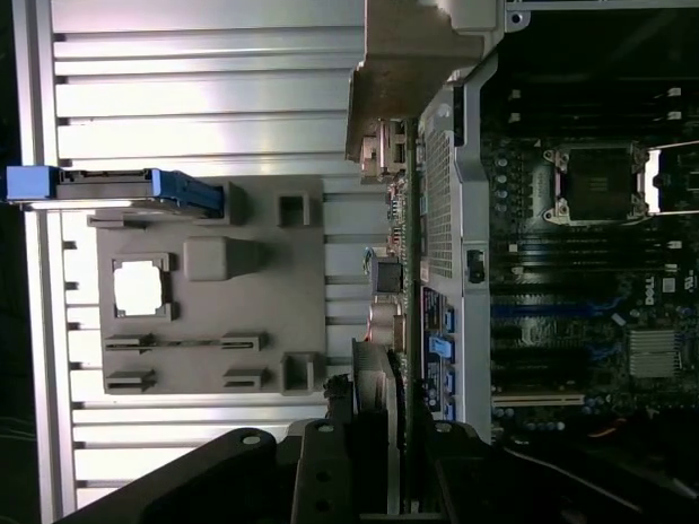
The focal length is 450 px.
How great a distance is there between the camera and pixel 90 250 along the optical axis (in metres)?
0.434

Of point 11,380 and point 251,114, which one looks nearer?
point 251,114

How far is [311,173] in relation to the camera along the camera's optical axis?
0.427 m

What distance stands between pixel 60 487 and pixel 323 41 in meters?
0.513

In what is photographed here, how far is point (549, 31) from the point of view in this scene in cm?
28.8

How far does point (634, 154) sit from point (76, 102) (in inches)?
20.86

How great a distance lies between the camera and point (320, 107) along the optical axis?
42.4 centimetres

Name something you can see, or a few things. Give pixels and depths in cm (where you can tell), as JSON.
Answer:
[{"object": "grey fixture tray", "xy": [217, 380], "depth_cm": 42.7}, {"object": "hard drive", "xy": [104, 188], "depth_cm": 27.5}, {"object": "motherboard", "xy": [590, 272], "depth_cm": 40.9}, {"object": "pc case", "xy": [471, 233], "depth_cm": 26.1}, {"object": "gpu", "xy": [395, 374]}]

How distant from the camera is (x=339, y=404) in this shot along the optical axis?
127 mm

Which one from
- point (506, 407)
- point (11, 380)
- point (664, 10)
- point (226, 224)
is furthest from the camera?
point (11, 380)

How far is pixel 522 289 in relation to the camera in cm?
40.9

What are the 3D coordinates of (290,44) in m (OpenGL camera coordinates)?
(-0.056, 0.207, -0.423)

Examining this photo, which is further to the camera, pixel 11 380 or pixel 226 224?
pixel 11 380

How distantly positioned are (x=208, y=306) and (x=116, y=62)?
252 millimetres

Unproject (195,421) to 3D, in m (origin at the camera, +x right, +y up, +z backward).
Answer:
(-0.152, -0.159, -0.438)

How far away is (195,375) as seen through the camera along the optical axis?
42.8 centimetres

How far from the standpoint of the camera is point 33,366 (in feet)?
1.434

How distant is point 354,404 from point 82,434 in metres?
0.431
